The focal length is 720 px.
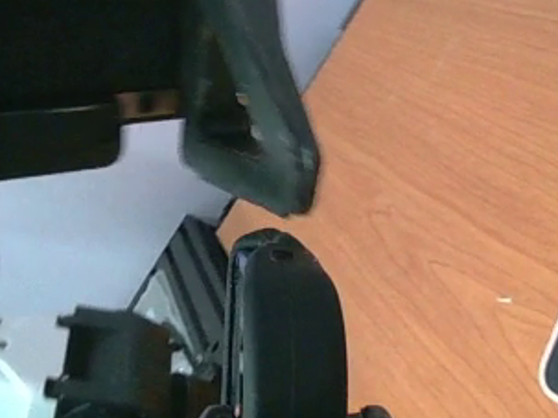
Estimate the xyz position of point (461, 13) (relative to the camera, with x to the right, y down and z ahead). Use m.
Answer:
(0.134, -0.144, 0.525)

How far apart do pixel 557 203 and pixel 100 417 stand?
0.942 feet

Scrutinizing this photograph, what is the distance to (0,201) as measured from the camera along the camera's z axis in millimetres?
713

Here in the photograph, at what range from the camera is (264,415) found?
0.258 ft

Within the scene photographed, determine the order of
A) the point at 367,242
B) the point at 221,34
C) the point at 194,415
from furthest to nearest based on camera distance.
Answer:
the point at 367,242
the point at 194,415
the point at 221,34

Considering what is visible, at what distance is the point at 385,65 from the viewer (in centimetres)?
58.3

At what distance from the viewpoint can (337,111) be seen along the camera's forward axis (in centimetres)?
61.4

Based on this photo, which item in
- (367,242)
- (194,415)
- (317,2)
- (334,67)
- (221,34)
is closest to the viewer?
(221,34)

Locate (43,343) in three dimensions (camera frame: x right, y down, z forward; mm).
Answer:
(-142, 81, 437)

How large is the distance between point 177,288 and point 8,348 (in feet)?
0.992

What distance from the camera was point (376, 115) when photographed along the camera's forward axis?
1.849 ft

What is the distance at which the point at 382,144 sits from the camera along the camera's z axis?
21.35 inches

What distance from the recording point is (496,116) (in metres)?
0.451

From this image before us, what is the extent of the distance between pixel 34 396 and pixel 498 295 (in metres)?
0.268

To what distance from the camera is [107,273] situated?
78.6cm

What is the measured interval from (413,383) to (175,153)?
0.409 metres

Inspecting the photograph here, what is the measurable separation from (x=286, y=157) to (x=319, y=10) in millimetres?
619

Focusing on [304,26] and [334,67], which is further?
[304,26]

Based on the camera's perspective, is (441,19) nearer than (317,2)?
Yes

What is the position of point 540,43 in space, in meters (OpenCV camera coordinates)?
(0.164, -0.104, 0.445)

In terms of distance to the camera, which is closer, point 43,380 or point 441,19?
point 43,380

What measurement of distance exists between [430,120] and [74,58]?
14.03 inches

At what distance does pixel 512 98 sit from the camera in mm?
445
